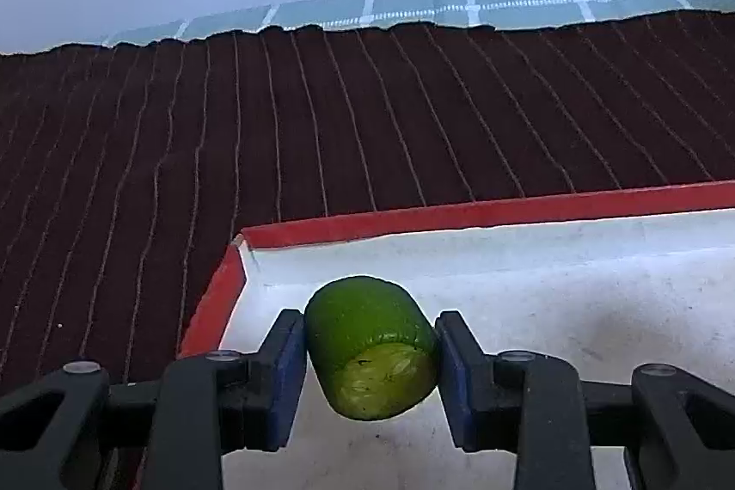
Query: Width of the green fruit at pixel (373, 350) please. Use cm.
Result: 2.7 centimeters.
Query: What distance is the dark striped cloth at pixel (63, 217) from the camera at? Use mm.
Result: 361 millimeters.
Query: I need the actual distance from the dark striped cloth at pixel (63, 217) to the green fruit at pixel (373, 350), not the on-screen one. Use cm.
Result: 29.8 centimeters.
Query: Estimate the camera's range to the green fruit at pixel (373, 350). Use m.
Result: 0.129 meters.
